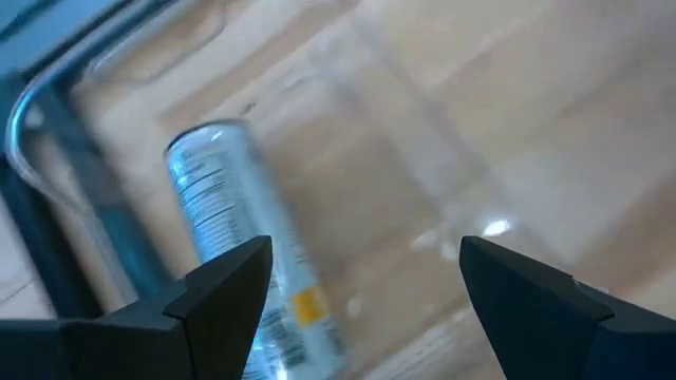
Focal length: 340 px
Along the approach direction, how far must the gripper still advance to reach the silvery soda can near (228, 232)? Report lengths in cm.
6.8 centimetres
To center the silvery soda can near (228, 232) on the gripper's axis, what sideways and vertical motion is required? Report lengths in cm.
left: 7.0 centimetres; down: 2.7 centimetres
